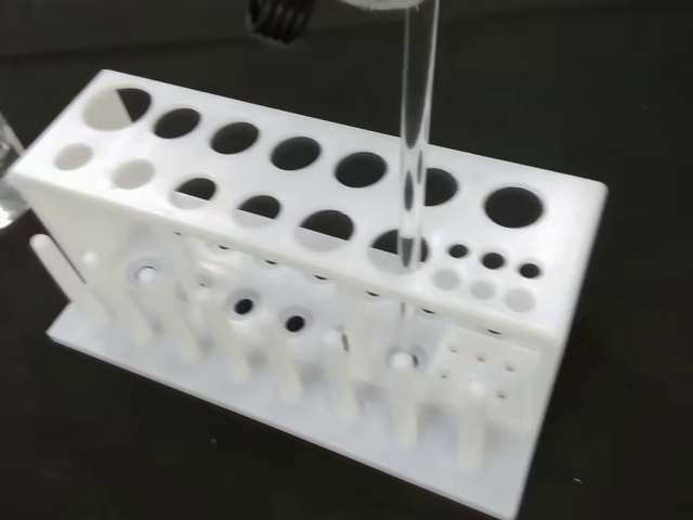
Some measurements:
* **pixel (x=444, y=438) depth:** 27.3 cm
* **the white test tube rack at (x=272, y=249) depth:** 23.5 cm
* **pixel (x=619, y=222) depth:** 33.9 cm
* **pixel (x=576, y=34) depth:** 43.3 cm
* **pixel (x=120, y=380) depth:** 31.2 cm
* **pixel (x=560, y=213) depth:** 23.3 cm
